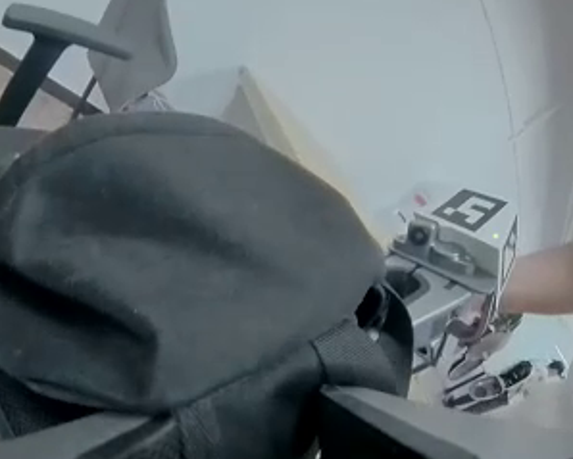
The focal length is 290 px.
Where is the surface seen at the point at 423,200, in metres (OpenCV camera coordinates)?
(1.110, -0.237, 2.245)

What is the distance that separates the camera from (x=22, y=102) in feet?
1.322

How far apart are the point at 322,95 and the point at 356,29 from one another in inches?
16.26

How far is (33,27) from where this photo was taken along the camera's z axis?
1.022 ft

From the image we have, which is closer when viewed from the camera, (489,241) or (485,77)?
(489,241)

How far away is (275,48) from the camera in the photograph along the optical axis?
1381 mm

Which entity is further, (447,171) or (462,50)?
(447,171)

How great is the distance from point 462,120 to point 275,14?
1570 millimetres

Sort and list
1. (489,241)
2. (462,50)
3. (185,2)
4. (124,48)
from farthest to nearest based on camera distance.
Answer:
(462,50)
(185,2)
(124,48)
(489,241)

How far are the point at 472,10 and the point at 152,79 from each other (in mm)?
1902

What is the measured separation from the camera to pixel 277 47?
4.516ft

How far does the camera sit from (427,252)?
239 mm

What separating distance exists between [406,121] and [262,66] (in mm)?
1064

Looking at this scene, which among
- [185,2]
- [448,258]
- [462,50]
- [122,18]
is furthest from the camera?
[462,50]

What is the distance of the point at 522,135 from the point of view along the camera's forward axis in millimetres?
2221

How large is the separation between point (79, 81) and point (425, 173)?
2.475 metres

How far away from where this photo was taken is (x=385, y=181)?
7.351 ft

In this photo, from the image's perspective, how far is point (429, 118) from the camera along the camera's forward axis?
1909 millimetres

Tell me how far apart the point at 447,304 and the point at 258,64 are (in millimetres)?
1559

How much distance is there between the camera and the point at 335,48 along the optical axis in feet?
4.754

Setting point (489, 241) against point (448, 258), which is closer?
point (489, 241)

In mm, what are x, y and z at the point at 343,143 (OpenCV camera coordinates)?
(383, -580, 1900)

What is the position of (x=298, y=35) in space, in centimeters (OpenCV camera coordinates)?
(7.8, -101.0, 135.8)
